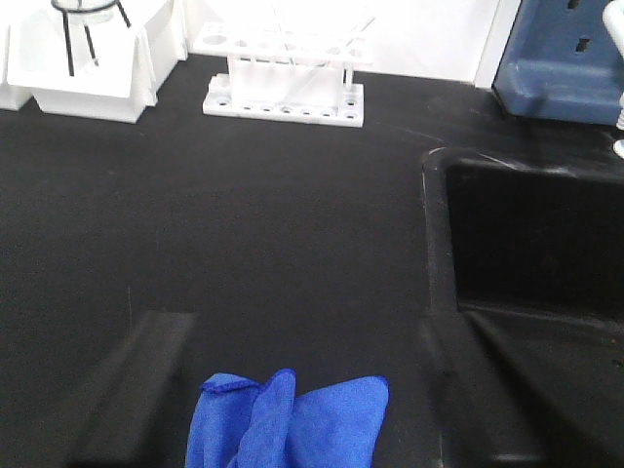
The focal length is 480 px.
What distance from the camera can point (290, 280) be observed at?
46.6cm

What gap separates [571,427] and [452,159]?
0.57 m

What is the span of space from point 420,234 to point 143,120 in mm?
387

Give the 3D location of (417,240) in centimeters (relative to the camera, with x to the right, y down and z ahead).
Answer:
(11.2, 2.3, 51.1)

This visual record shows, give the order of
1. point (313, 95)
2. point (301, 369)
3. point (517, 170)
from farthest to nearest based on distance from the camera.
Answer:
1. point (313, 95)
2. point (517, 170)
3. point (301, 369)

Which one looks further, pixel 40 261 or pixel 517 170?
pixel 517 170

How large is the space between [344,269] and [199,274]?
0.464 feet

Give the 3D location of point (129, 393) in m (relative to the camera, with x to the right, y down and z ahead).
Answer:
(-0.033, 0.032, 0.088)

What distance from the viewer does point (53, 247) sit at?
481 mm

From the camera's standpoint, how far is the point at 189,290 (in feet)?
1.49

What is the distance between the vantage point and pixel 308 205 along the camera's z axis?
1.778 feet

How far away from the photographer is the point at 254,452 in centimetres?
31.0

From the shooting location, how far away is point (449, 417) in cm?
9.9

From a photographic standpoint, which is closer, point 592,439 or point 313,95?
point 592,439

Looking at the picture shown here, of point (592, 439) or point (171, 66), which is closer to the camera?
point (592, 439)

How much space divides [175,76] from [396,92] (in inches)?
13.01

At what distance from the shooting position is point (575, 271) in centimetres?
70.9

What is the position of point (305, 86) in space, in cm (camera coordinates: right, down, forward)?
(-0.8, -17.6, 64.6)

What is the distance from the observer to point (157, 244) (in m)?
0.49

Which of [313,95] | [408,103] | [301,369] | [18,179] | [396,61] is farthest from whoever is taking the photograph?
[396,61]

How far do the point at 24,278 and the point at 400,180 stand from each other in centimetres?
40.6

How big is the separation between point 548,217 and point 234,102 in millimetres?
450

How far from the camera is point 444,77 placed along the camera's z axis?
0.76 m
